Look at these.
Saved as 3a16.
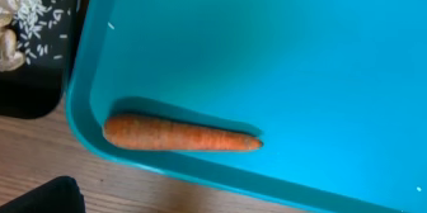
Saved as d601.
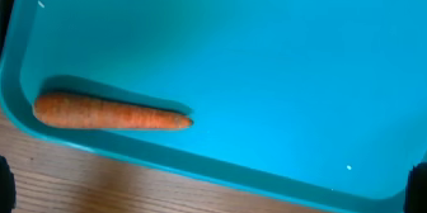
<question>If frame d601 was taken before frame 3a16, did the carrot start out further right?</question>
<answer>no</answer>
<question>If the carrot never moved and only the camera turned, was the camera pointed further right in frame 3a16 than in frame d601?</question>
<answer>no</answer>
